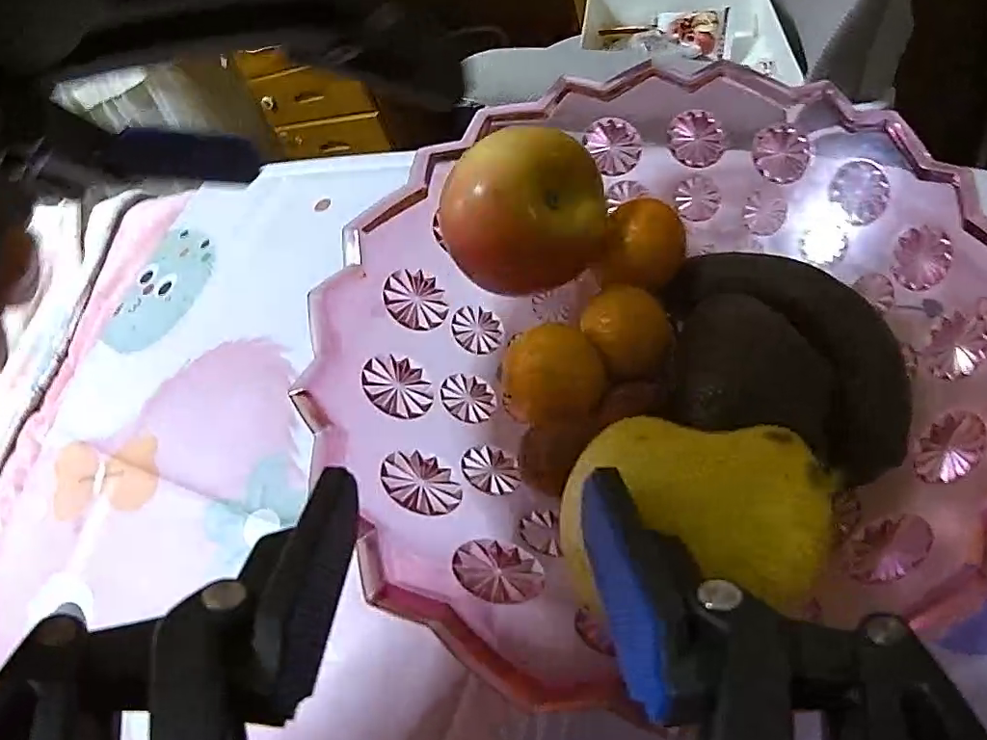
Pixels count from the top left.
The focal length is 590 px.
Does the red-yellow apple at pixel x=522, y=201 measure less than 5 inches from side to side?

Yes

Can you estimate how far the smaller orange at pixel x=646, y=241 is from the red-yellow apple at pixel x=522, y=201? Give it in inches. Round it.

The real-world distance between the red-yellow apple at pixel x=522, y=201 and the smaller orange at pixel x=646, y=241 is approximately 2 inches.

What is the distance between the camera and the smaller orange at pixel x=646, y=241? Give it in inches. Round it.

The estimated depth of the smaller orange at pixel x=646, y=241 from the camera is 9 inches.

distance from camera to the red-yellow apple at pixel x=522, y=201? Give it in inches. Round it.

The range from the camera to the red-yellow apple at pixel x=522, y=201 is 8 inches.

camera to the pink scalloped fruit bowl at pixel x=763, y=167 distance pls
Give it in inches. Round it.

In this image, the depth of the pink scalloped fruit bowl at pixel x=763, y=167 is roughly 10 inches.

